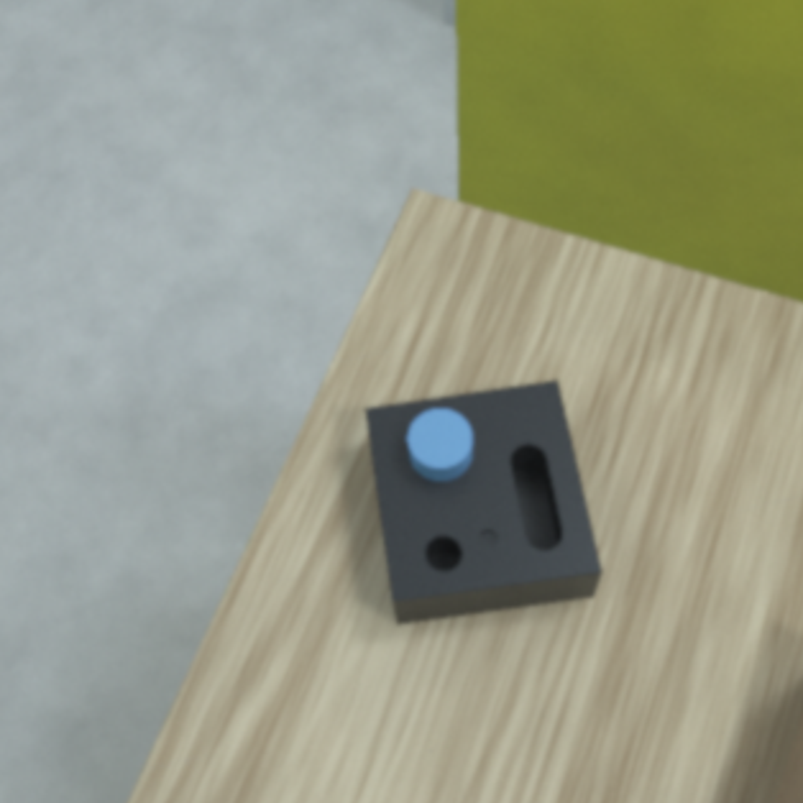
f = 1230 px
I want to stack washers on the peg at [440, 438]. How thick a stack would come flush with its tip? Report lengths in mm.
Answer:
about 18mm
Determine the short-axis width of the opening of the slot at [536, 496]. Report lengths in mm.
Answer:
about 18mm
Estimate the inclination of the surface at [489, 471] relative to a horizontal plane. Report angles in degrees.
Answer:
about 0°
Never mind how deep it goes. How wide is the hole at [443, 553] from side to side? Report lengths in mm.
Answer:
about 18mm
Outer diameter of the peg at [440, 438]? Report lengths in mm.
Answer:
about 31mm
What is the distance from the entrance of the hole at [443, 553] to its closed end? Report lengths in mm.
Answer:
about 25mm
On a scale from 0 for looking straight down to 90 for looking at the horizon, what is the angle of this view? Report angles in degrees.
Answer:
about 24°
